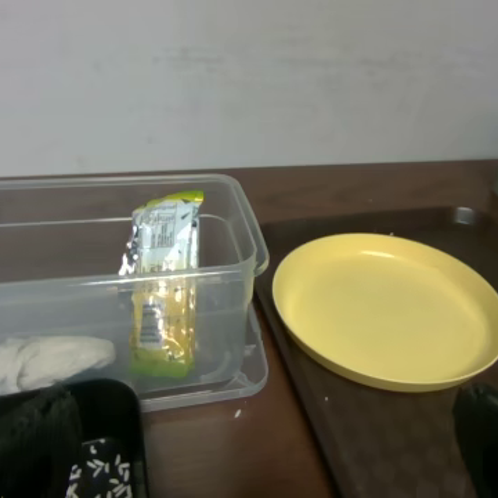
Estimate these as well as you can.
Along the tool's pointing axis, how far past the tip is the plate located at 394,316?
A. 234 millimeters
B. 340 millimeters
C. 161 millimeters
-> A. 234 millimeters
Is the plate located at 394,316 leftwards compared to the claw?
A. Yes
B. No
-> B. No
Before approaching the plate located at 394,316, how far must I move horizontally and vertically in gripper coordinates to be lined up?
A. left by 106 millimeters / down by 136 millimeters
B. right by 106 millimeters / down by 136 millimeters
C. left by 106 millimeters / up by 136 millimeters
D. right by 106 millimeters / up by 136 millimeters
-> B. right by 106 millimeters / down by 136 millimeters
